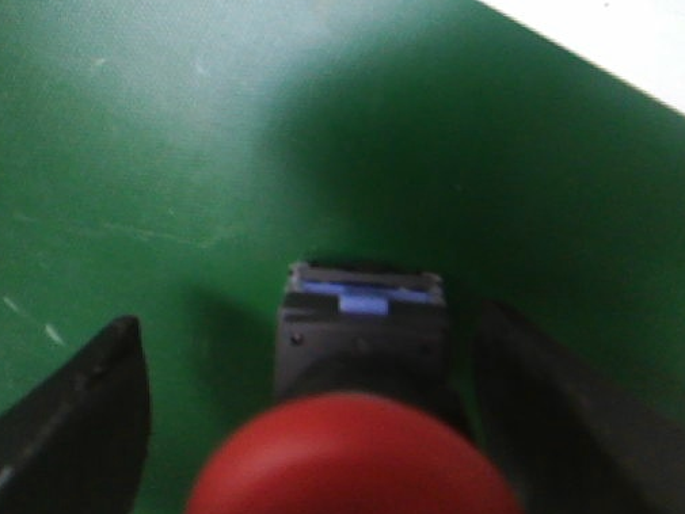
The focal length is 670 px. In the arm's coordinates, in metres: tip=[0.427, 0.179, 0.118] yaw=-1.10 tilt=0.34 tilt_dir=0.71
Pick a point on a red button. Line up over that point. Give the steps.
Red button: at (362, 467)
Spot straight below the gripper: (320, 363)
Gap right in the image ≈ 0.007 m
Gap up in the image ≈ 0.001 m
Image right, in the arm's axes = (cos(yaw), sin(yaw)) = (cos(-1.10), sin(-1.10)) = (0.454, -0.891)
Image up, in the arm's axes = (-sin(yaw), cos(yaw)) = (0.891, 0.454)
Move = gap right × image right + gap up × image up = 0.007 × (0.454, -0.891) + 0.001 × (0.891, 0.454) = (0.004, -0.006) m
Target = tip + move = (0.427, 0.179) + (0.004, -0.006) = (0.431, 0.173) m
Distance to move = √(0.004² + (-0.006)²) = 0.007 m
Lined up before moving (within 0.02 m)? 0.007 < 0.02, so yes
